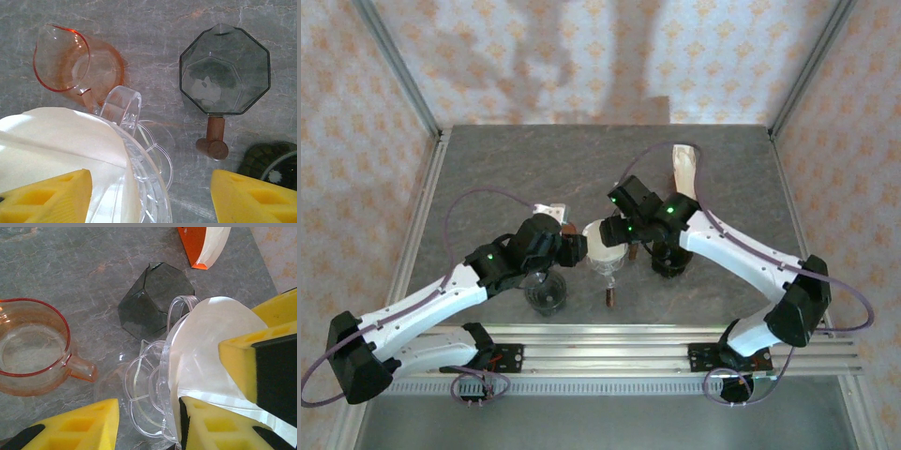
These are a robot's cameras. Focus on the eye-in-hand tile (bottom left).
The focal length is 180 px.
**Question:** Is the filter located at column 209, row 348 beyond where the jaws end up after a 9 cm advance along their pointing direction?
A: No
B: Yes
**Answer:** A

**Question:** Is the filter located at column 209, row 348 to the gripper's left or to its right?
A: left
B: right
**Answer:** B

